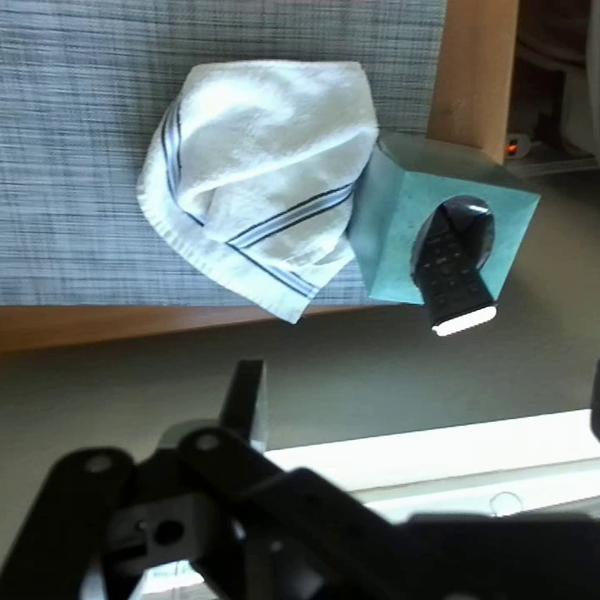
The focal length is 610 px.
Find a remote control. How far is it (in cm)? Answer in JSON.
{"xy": [454, 279], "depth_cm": 48.0}
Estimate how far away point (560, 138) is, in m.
1.097
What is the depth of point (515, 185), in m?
0.484
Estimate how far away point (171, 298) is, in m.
0.630
